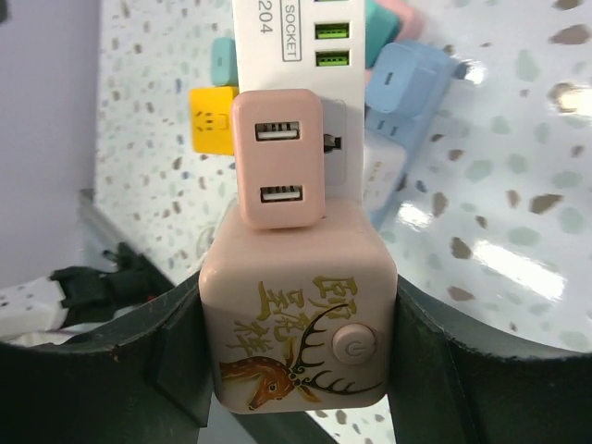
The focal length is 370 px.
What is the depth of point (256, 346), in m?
0.10
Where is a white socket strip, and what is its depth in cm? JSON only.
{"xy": [278, 45], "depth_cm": 12.9}
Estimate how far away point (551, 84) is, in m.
0.24
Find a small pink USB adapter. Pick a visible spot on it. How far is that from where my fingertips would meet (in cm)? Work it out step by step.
Where the fingertips would meet: pixel (299, 271), depth ≈ 14.9 cm
Small pink USB adapter: pixel (276, 122), depth ≈ 10.2 cm
Ahead = object depth − fingertip depth = 10.2 − 14.9 = -4.7 cm
Right of the fingertips ≈ -0.6 cm
Down from the fingertips ≈ -4.7 cm
Straight-line distance = √(ahead² + right² + down²) = √((-4.7)² + (-0.6)² + (-4.7)²) = 6.7 cm
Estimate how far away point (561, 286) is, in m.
0.26
